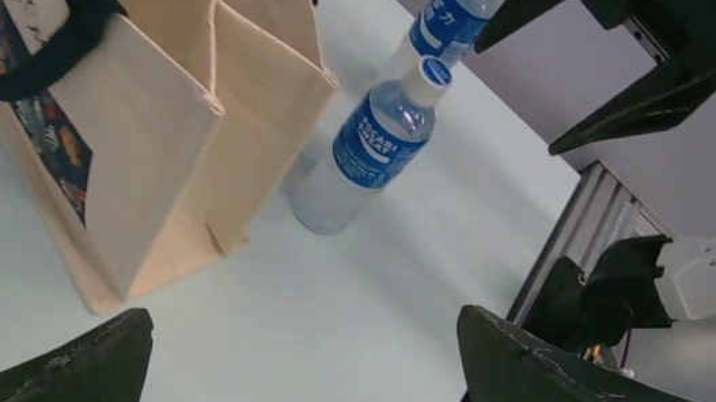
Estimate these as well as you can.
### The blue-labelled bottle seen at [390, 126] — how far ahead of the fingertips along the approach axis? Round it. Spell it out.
twenty-six centimetres

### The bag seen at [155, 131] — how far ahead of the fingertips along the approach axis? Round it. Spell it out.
thirteen centimetres

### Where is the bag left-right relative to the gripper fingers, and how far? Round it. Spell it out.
seven centimetres to the left

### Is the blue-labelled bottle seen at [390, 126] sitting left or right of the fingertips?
right

